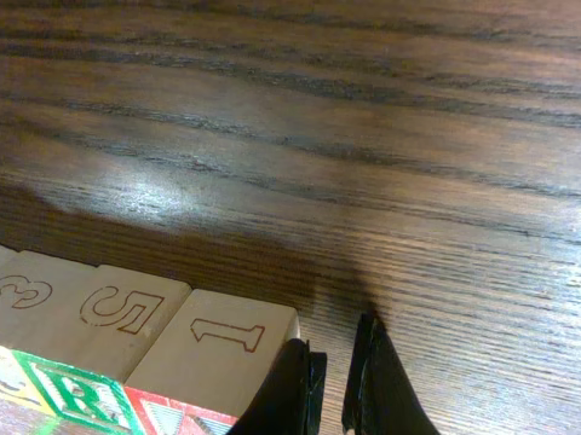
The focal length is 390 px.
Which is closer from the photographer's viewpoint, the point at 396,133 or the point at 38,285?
the point at 396,133

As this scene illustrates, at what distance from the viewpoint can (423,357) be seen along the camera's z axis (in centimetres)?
9.4

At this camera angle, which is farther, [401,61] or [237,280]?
[237,280]

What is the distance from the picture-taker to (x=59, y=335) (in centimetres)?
9.6

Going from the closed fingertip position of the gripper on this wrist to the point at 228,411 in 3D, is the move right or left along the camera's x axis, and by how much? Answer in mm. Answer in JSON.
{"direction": "left", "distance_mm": 17}

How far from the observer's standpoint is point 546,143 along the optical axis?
59mm

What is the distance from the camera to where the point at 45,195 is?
0.349 feet

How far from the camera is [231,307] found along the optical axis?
0.328 feet

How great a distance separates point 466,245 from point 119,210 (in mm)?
81

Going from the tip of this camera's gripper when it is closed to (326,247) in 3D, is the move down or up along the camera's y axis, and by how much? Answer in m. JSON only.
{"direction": "up", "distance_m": 0.028}

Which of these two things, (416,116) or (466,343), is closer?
(416,116)

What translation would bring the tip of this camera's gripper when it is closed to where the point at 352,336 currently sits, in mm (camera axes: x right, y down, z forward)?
(11, -5, 3)

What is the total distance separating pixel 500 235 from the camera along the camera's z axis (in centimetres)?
7.0

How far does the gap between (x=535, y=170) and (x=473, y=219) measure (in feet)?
0.043

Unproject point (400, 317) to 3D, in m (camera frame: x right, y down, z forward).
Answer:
(0.025, 0.023, 0.089)

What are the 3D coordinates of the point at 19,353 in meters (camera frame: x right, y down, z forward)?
(-0.062, 0.031, 0.093)

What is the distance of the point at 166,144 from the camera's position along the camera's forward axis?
0.084 meters

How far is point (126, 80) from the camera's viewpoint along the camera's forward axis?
78 mm

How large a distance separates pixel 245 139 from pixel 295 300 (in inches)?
1.66

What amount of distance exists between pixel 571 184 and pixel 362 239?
0.038 metres

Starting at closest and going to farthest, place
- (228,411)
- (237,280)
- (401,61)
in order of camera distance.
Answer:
(401,61)
(228,411)
(237,280)

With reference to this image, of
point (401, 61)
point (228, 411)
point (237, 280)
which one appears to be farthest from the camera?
point (237, 280)

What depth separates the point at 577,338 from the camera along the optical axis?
7.6cm

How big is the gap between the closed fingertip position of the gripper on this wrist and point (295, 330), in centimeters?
0.9

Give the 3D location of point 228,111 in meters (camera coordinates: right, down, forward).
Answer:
(-0.012, -0.020, 0.075)

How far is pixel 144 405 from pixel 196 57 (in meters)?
0.074

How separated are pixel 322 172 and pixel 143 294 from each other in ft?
0.199
